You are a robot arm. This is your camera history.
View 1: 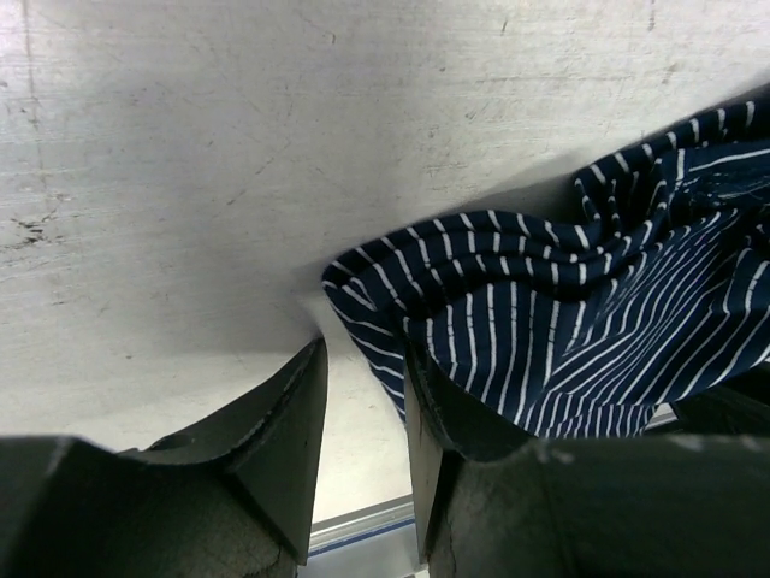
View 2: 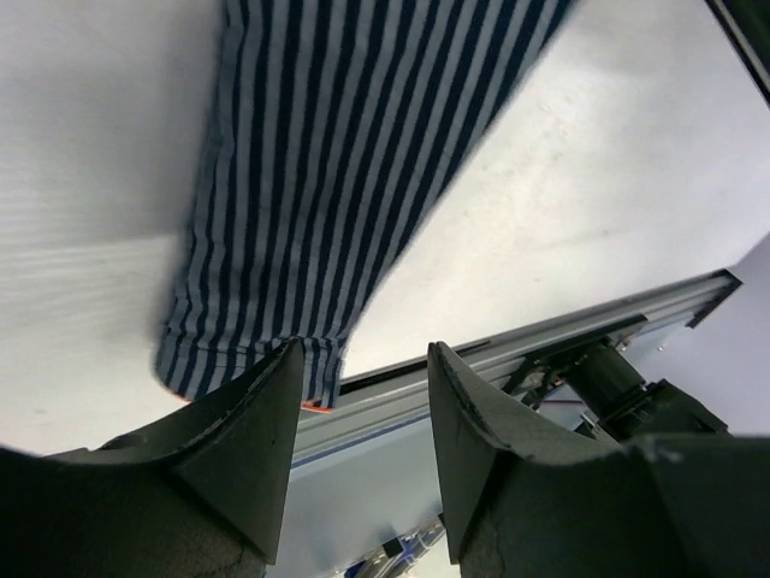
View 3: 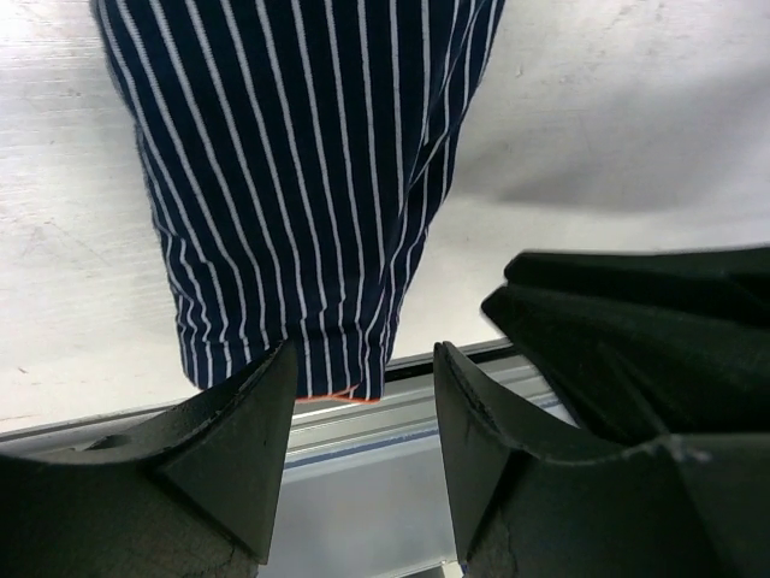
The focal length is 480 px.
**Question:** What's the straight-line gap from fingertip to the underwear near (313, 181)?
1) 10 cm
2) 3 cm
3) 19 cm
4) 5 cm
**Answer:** 4) 5 cm

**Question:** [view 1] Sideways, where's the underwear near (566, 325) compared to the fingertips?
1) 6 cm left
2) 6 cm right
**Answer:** 2) 6 cm right

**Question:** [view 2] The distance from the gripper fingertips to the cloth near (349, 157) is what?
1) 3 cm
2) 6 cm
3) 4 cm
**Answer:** 2) 6 cm

